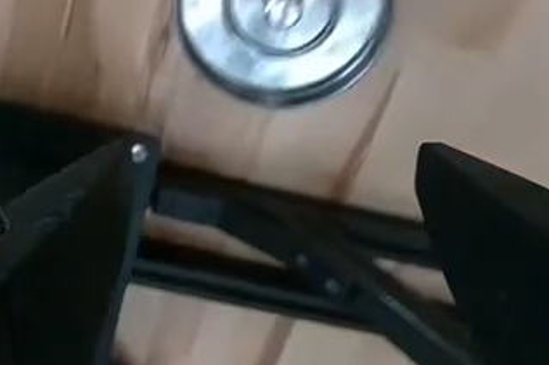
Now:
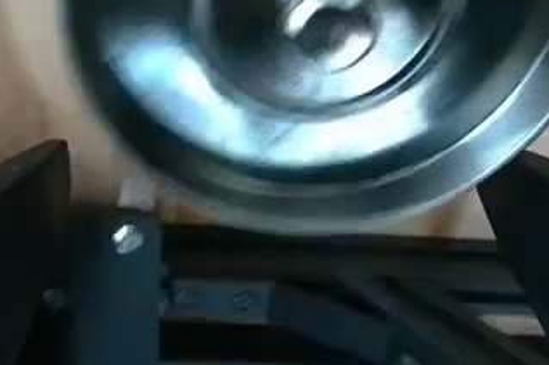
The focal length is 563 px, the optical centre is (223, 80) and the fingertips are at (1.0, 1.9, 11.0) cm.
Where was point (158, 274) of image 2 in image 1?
[151, 186]
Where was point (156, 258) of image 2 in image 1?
[153, 173]
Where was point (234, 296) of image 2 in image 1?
[198, 205]
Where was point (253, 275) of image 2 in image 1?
[210, 194]
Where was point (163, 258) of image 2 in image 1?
[157, 174]
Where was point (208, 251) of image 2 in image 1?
[183, 177]
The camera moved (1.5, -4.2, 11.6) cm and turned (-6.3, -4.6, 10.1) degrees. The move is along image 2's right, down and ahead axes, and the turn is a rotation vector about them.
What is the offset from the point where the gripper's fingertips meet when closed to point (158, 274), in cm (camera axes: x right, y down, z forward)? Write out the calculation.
Same point in image 1: (151, 186)
Lens distortion: small
Without the rotation = (151, 186) rotated by (6.3, 4.6, -10.1) degrees = (211, 130)
Shift in y = 130 - 274 = -144 px
Pixels from centre = 130 - 80 = 50 px
Depth = (focal length * move down - pixels from centre * move ahead) / shift = (563 * (-4.2) - 50 * 11.6) / (-144) = (-2364.6 - 580) / (-144) = -2944.6 / (-144) = 20.4 cm
Right of the camera = (x - centre x) * depth / focal length = (158 - 223) * 20.4 / 563 = -2.4 cm
Down from the camera = (y - centre y) * depth / focal length = (274 - 80) * 20.4 / 563 = 7.0 cm
Offset = (right, down, depth) - fingertips = (-2.4, 7.0, 20.4) - (1.0, 1.9, 11.0) = (-3.4, 5.1, 9.4) cm
Would the fingertips close on that exact spot? no
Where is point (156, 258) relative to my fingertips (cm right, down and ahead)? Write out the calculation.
Same point in image 1: (153, 173)
Lens distortion: small
Without the rotation = (153, 173) rotated by (6.3, 4.6, -10.1) degrees = (211, 117)
Shift in y = 117 - 258 = -141 px
Pixels from centre = 117 - 80 = 37 px
Depth = (focal length * move down - pixels from centre * move ahead) / shift = (563 * (-4.2) - 37 * 11.6) / (-141) = (-2364.6 - 429.2) / (-141) = -2793.8 / (-141) = 19.8 cm
Right of the camera = (x - centre x) * depth / focal length = (156 - 223) * 19.8 / 563 = -2.4 cm
Down from the camera = (y - centre y) * depth / focal length = (258 - 80) * 19.8 / 563 = 6.3 cm
Offset = (right, down, depth) - fingertips = (-2.4, 6.3, 19.8) - (1.0, 1.9, 11.0) = (-3.4, 4.4, 8.8) cm
Would the fingertips close on that exact spot? no
